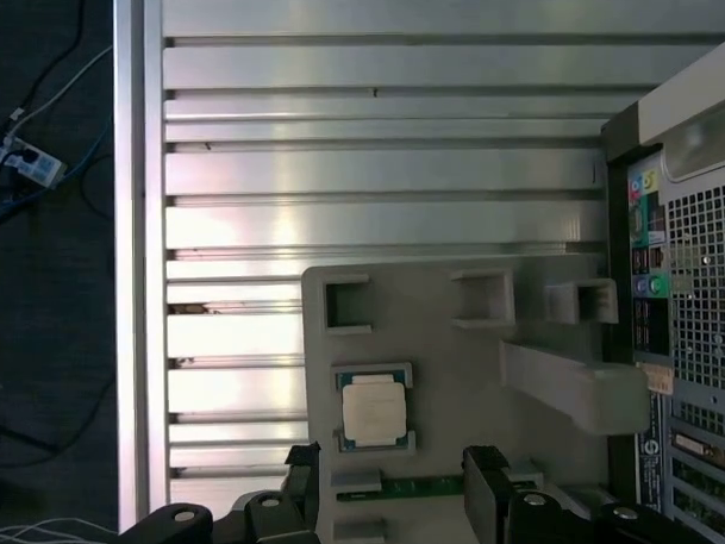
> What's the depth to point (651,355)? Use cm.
31.0 cm
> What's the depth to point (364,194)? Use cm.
35.1 cm
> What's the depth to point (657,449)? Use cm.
32.5 cm
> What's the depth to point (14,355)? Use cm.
115.0 cm
